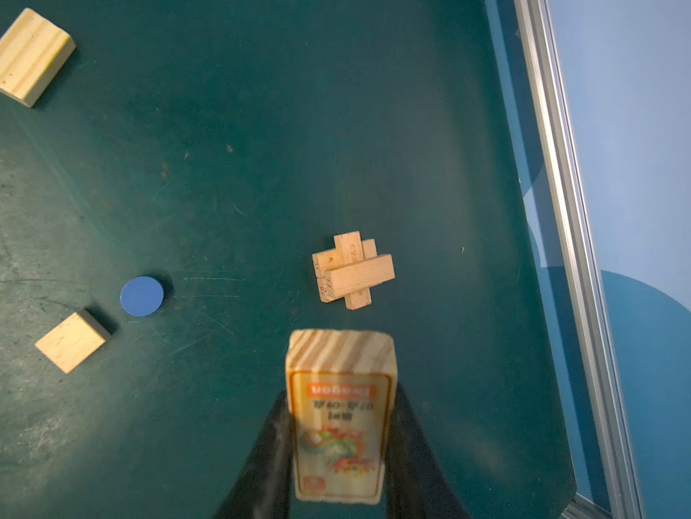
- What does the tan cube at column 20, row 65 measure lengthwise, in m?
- Approx. 0.061 metres.
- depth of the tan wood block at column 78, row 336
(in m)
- Approx. 0.213 metres.
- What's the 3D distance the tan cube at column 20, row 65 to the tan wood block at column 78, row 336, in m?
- Approx. 0.190 metres.
